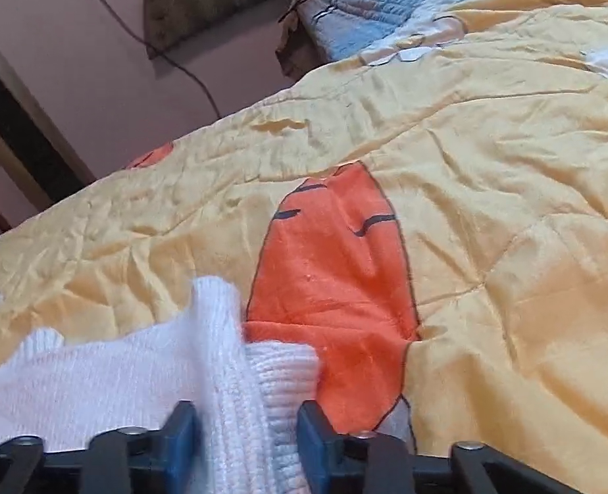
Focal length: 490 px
* **the spot at column 324, row 151 or the spot at column 18, row 30 farther away:** The spot at column 18, row 30.
* **spatial distance the spot at column 18, row 30 to the spot at column 403, row 11:** 99 centimeters.
* **the spot at column 353, row 19 depth beyond the spot at column 324, row 345:** 48 centimeters.
* **the spot at column 441, row 271–the spot at column 324, row 151 distance:** 15 centimeters.
* **the spot at column 403, row 11 depth:** 55 centimeters.
* **the spot at column 476, row 218 depth (from camera):** 20 centimeters.
